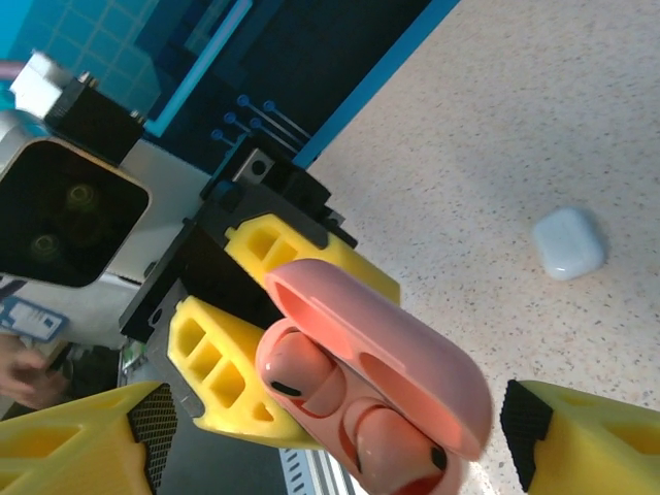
Input: Which would the camera see as farther away: the point at (x=336, y=314) or the point at (x=477, y=146)?
Output: point at (x=477, y=146)
Input: Tell me the distance between the point at (x=588, y=160) and the point at (x=231, y=347). I need it in centimetres.
Output: 36.4
Input: For the point at (x=72, y=452) and the point at (x=588, y=160), which is farther from the camera?
Output: point at (x=588, y=160)
Input: Which is farther away in this picture, the point at (x=593, y=409) or the point at (x=576, y=179)?
Output: point at (x=576, y=179)
Input: What's the z-distance of the point at (x=231, y=347) from the camera (centimetres)?
Output: 12.0
Input: How far from the point at (x=593, y=409) is the point at (x=336, y=314) (centimetres)?
Output: 5.0
Input: Estimate the true distance between the point at (x=72, y=452) and the point at (x=576, y=179). I need it in centimetres.
Output: 40.0
